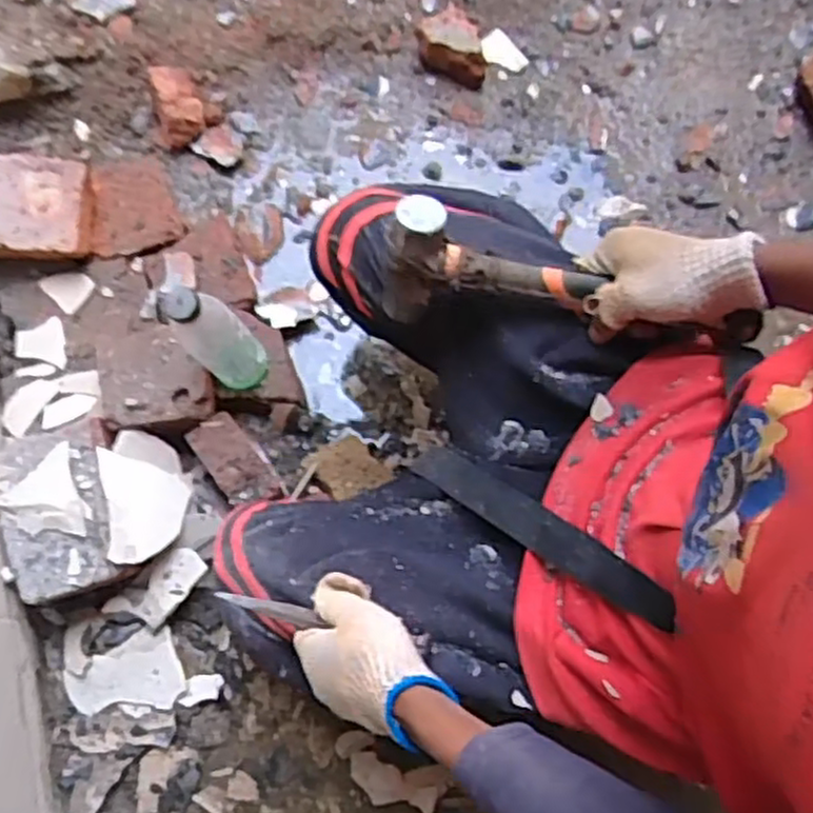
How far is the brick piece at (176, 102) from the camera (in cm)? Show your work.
Opposite edges: (165, 65), (182, 148)
Physical size across the view ≈ 10.1 cm
Size in pixels = √((182 − 165)² + (148 − 65)²) = 85 px
Focal length ≈ 770 px
Depth = focal length × physical size ÷ size in pixels = 770 × 10.1 ÷ 85 = 91.5 cm
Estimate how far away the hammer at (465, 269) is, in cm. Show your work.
Opposite edges: (383, 290), (762, 317)
Physical size across the view ≈ 28.9 cm
Size in pixels = √((762 − 383)² + (317 − 290)²) = 380 px
Depth = focal length × physical size ÷ size in pixels = 770 × 28.9 ÷ 380 = 58.6 cm
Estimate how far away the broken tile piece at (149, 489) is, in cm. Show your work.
Opposite edges: (136, 430), (136, 564)
Physical size across the view ≈ 13.3 cm
Size in pixels = 564 − 430 = 134 px
Depth = focal length × physical size ÷ size in pixels = 770 × 13.3 ÷ 134 = 76.4 cm
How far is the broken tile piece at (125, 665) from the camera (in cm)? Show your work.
Opposite edges: (63, 673), (184, 673)
Physical size across the view ≈ 12.3 cm
Size in pixels = 184 − 63 = 121 px
Depth = focal length × physical size ÷ size in pixels = 770 × 12.3 ÷ 121 = 78.3 cm
